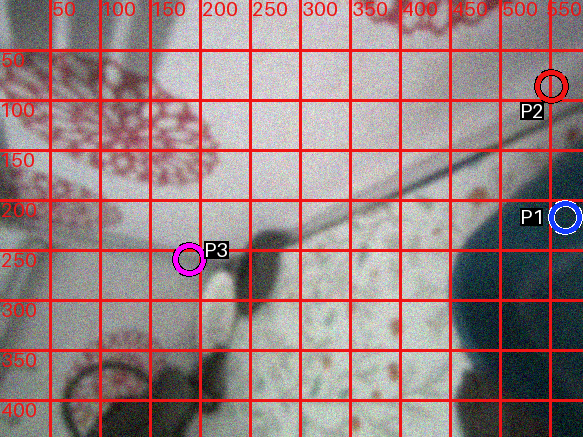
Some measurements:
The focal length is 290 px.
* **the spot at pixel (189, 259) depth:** 755mm
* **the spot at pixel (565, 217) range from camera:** 165mm
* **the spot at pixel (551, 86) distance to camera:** 233mm
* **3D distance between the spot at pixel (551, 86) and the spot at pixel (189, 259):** 736mm
